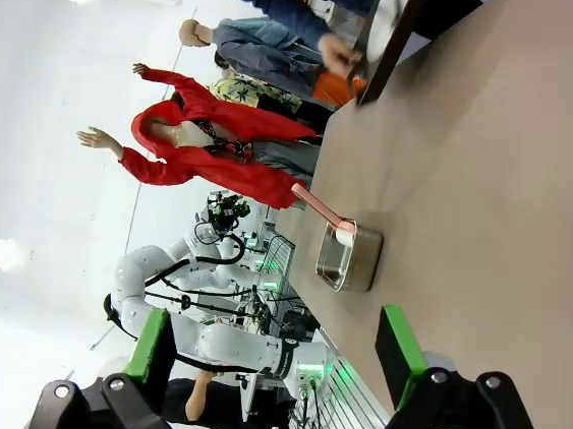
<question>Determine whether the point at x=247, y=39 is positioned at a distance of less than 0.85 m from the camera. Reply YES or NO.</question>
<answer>NO.</answer>
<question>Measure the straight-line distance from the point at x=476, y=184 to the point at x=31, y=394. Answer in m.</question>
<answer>3.79 m.</answer>
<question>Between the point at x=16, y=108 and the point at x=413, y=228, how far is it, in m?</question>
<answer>5.23 m.</answer>
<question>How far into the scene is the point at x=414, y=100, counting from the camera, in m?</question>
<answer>0.62 m.</answer>
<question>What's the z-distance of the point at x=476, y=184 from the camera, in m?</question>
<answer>0.41 m.</answer>
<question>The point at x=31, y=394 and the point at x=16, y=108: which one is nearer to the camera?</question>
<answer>The point at x=31, y=394.</answer>
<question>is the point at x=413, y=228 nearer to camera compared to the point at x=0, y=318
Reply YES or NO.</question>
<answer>YES.</answer>
